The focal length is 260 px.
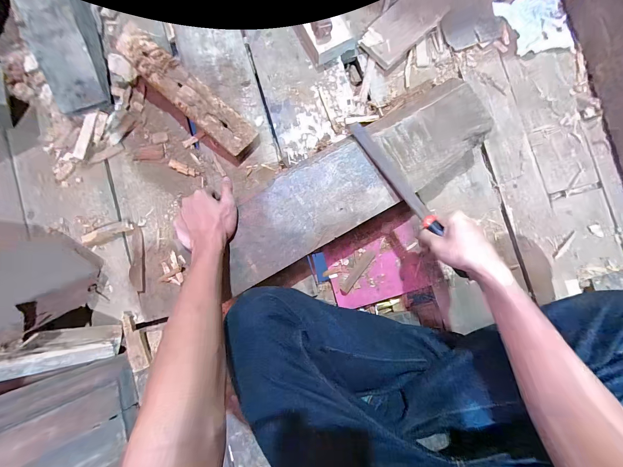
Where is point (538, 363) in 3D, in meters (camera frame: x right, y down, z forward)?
(0.247, 0.141, 0.286)

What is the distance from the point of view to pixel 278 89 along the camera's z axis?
1.781 ft

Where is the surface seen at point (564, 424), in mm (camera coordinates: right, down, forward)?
(252, 190, 261)

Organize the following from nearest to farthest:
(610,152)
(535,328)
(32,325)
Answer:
1. (535,328)
2. (32,325)
3. (610,152)

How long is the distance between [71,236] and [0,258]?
30.8 centimetres

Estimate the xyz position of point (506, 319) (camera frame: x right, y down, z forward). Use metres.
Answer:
(0.233, 0.103, 0.314)

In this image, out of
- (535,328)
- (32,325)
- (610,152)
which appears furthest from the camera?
(610,152)

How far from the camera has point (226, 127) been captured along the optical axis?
49.9 centimetres

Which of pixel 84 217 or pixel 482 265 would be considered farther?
pixel 84 217

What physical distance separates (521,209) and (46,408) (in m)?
0.911

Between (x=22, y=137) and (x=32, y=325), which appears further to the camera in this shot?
(x=22, y=137)

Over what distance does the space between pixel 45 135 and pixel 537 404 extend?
0.924m

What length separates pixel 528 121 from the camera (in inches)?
21.03

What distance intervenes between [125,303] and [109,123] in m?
0.372

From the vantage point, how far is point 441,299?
526mm

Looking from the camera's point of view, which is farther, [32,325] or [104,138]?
[104,138]

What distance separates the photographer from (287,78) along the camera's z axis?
1.785 feet

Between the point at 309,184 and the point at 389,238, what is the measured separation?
201 millimetres

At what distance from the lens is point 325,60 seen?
52.2 cm

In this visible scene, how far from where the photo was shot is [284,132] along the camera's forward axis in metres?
0.537

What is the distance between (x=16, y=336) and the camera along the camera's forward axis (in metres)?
0.388

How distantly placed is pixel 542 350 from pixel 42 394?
701mm

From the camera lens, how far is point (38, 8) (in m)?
0.493
